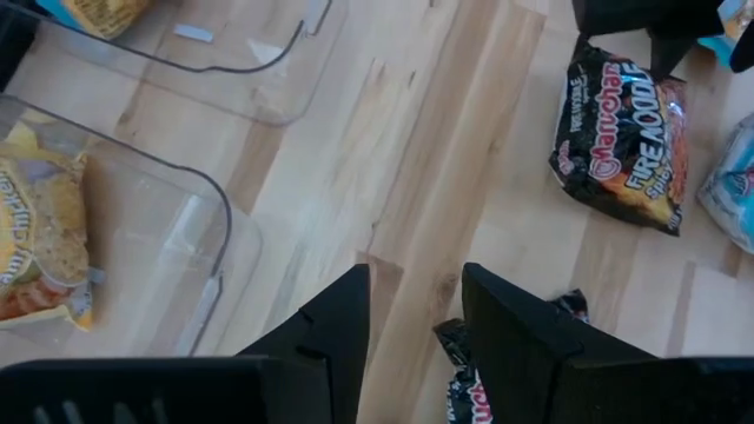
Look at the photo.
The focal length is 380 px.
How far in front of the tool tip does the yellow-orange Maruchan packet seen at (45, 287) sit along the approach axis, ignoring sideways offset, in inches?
4.7
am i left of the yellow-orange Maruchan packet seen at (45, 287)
No.
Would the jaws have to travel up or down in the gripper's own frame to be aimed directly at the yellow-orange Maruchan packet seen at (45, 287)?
down
